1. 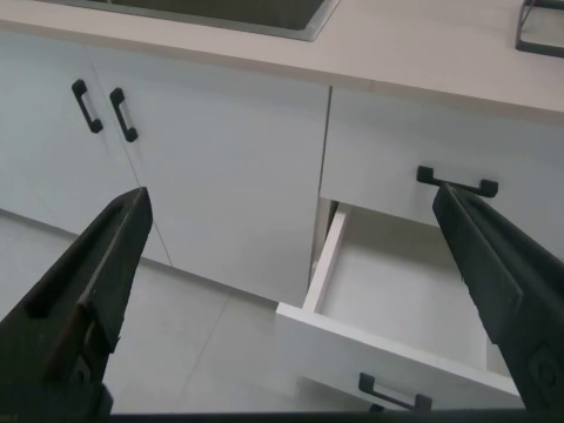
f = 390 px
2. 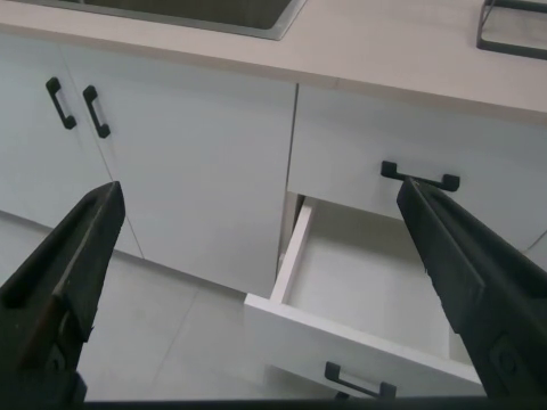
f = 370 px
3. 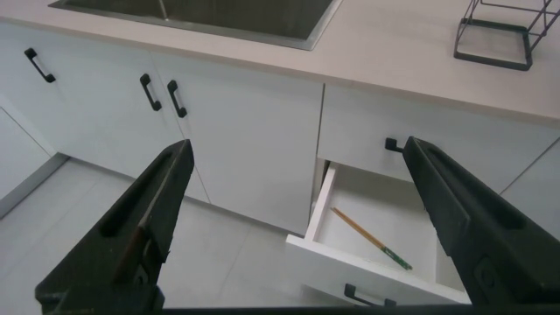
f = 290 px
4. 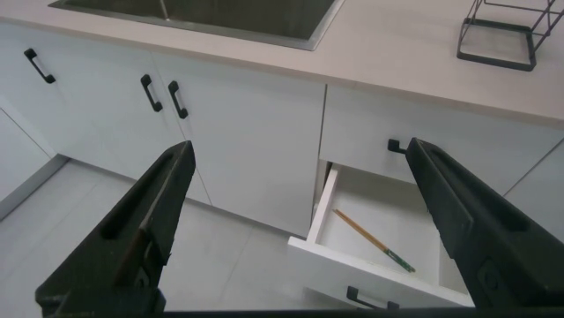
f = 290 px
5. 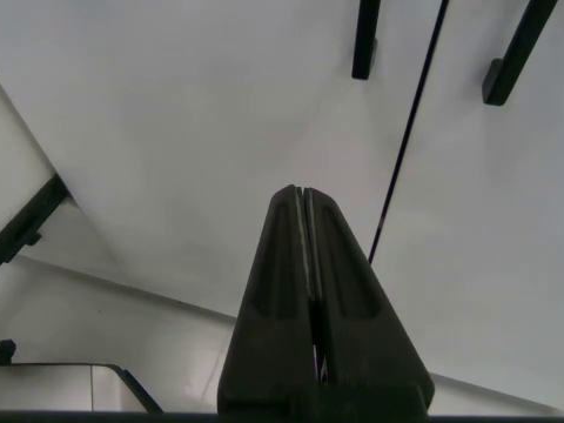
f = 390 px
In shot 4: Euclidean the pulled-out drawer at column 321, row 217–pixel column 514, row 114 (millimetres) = 371
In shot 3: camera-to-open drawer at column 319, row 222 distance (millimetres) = 645
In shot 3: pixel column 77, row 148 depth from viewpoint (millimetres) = 1140
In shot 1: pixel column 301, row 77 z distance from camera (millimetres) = 482
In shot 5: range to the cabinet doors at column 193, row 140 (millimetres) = 349
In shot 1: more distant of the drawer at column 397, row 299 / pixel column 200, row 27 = drawer at column 397, row 299
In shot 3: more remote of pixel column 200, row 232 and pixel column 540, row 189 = pixel column 200, row 232
